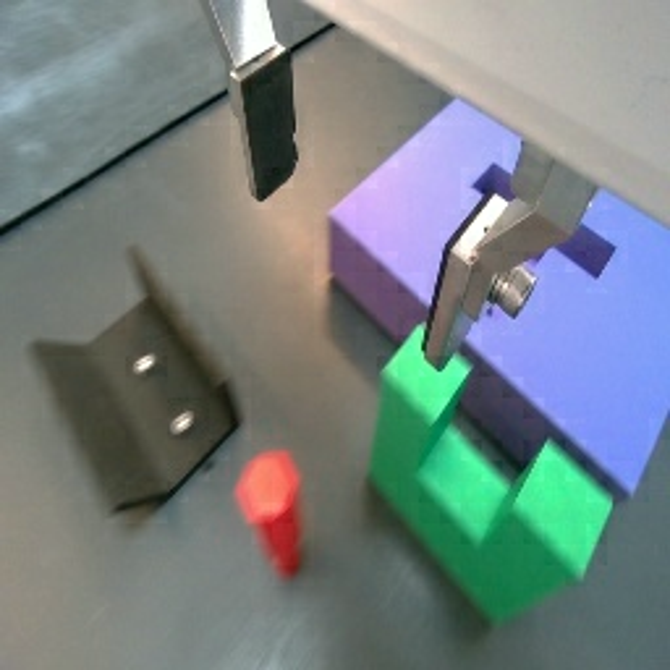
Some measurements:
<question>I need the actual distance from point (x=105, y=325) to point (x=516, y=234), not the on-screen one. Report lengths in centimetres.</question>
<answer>About 32.2 cm apart.</answer>
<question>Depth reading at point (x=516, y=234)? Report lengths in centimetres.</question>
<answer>About 9.8 cm from the camera.</answer>
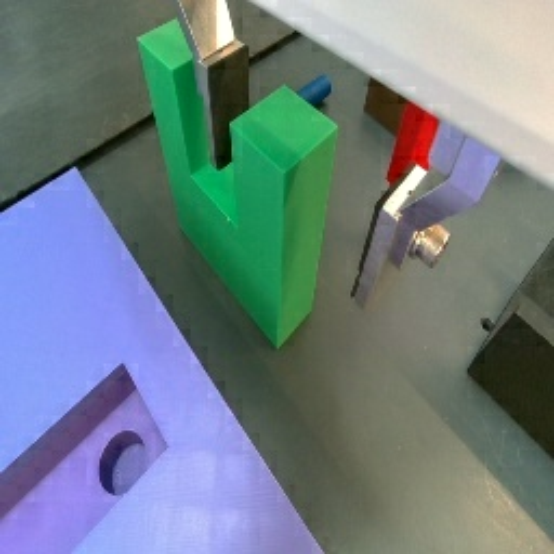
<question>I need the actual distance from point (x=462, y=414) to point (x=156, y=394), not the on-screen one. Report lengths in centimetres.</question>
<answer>About 15.7 cm apart.</answer>
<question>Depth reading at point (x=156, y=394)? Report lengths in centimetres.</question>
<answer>About 13.0 cm from the camera.</answer>
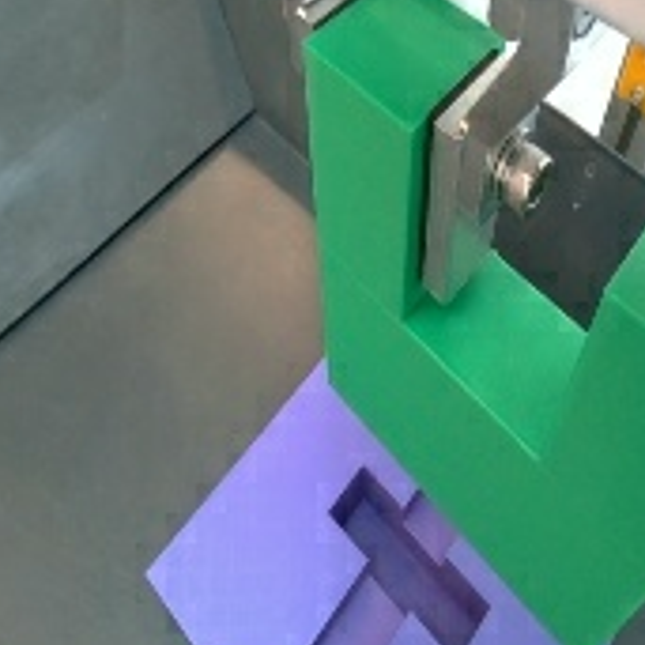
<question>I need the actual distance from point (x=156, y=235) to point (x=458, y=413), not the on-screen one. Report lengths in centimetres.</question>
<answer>About 44.9 cm apart.</answer>
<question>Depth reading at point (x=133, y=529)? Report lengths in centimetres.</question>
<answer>About 43.5 cm from the camera.</answer>
